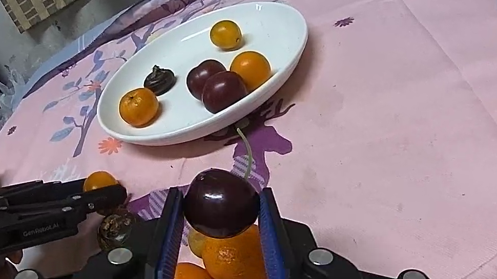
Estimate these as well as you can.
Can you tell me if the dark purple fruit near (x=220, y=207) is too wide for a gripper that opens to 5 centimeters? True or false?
false

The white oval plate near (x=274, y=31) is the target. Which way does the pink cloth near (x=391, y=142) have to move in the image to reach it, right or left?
left

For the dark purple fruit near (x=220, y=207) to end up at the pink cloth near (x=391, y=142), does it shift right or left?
right

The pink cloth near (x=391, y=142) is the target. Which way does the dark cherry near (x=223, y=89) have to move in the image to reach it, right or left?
right

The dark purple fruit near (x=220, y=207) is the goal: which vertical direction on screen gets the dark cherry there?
down

